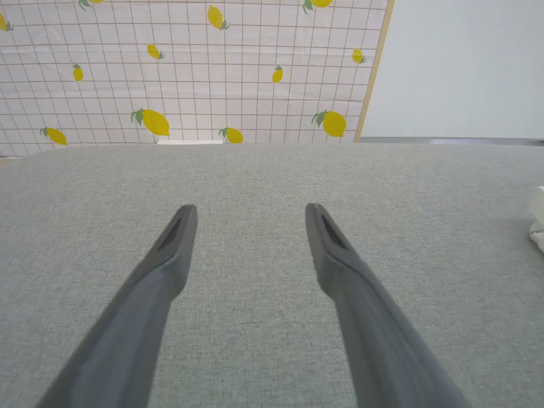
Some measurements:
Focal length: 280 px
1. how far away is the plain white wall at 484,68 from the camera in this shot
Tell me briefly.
Maybe 42.6 inches.
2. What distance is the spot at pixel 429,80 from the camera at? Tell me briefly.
42.7 inches.
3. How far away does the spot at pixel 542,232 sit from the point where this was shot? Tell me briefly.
The spot at pixel 542,232 sits about 10.7 inches away.
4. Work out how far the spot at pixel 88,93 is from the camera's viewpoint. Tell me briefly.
Somewhere near 31.0 inches.
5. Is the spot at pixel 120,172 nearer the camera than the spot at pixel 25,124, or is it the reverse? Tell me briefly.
The nearer one is the spot at pixel 120,172.
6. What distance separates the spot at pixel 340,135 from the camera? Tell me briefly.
It's about 38.9 inches away.
